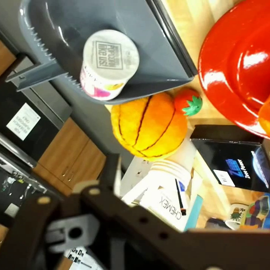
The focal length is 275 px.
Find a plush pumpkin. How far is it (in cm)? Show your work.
Position in the image: (149, 128)
Opposite edges: (116, 138), (185, 119)
Span in pixels = sqrt((185 - 116)**2 + (138 - 119)**2) = 72 px
Actual span ~ 12.4 cm
Distance from the camera = focal length * actual span / span in pixels = 275 * 12.4 / 72 = 47.4 cm
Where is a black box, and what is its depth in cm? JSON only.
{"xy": [231, 157], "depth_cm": 51.2}
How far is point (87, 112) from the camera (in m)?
2.48
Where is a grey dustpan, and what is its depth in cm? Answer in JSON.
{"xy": [153, 41], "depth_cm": 39.7}
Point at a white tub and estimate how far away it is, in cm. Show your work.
Position in the image: (111, 56)
Opposite edges: (105, 100), (114, 30)
Span in pixels = sqrt((114 - 105)**2 + (100 - 30)**2) = 71 px
Actual span ~ 10.4 cm
Distance from the camera = focal length * actual span / span in pixels = 275 * 10.4 / 71 = 40.3 cm
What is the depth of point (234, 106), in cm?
41.0
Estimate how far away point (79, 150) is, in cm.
270.9
